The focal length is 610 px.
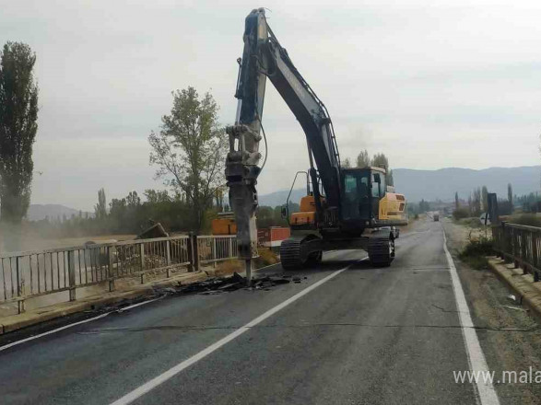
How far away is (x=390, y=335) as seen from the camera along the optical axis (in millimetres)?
8457

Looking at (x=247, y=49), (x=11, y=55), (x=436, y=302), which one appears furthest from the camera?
(x=11, y=55)

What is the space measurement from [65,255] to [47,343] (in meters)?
4.44

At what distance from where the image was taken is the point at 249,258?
14.7 m

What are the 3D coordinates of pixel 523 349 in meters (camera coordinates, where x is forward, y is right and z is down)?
(7.52, 3.18, 1.85)

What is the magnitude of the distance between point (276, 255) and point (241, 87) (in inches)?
526

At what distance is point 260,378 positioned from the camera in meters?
6.44

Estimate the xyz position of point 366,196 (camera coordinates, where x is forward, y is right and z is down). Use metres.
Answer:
(21.35, 3.39, -0.21)

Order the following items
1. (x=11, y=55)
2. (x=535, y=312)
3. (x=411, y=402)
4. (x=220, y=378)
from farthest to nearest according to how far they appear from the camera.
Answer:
(x=11, y=55) → (x=535, y=312) → (x=220, y=378) → (x=411, y=402)

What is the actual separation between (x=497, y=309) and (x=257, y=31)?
35.1ft

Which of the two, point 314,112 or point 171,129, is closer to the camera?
point 314,112

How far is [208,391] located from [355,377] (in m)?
1.53

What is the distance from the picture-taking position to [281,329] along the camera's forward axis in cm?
915

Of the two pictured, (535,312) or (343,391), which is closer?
(343,391)

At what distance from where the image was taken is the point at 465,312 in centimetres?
1025

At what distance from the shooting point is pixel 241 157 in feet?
48.3

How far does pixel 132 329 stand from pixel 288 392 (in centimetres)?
478

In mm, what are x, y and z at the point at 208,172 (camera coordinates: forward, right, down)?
(39655, -4005, -1949)

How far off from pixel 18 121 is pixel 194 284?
75.4 feet

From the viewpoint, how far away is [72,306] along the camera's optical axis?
12692mm

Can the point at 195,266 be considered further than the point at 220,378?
Yes

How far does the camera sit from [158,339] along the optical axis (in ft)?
29.2

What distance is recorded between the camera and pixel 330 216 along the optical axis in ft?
70.4
